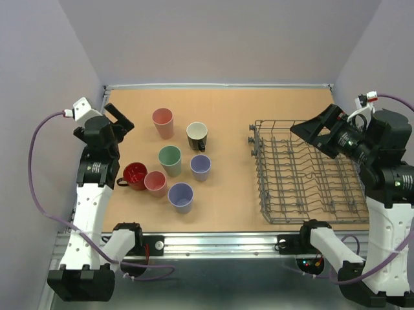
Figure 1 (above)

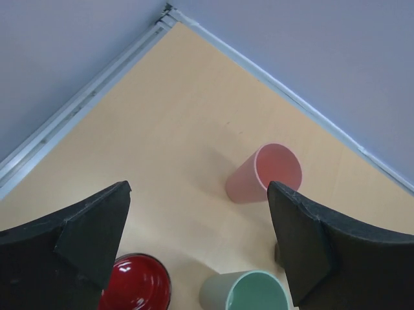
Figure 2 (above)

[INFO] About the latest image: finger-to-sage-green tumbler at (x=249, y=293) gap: 28 centimeters
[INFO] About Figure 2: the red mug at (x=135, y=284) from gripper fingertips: 22 centimeters
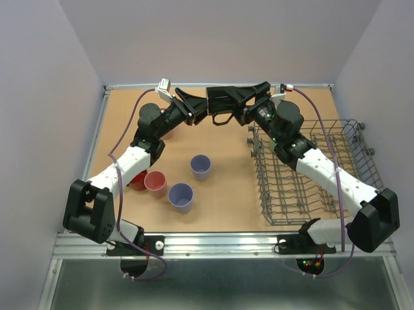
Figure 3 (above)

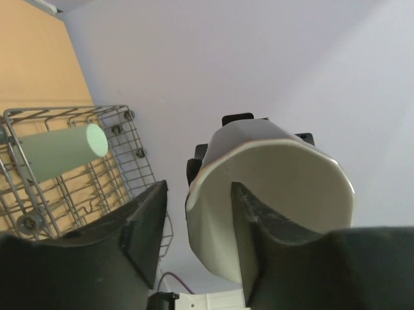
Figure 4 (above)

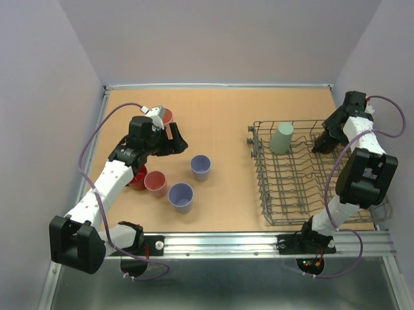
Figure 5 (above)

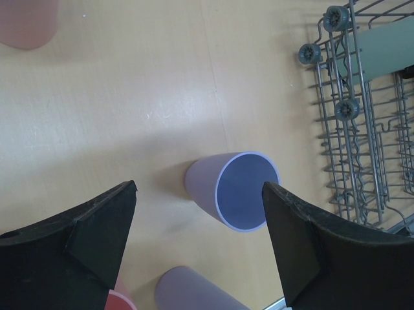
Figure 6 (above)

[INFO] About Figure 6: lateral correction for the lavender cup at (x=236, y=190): 4 centimeters right
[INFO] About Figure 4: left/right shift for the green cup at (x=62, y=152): 23 centimeters left
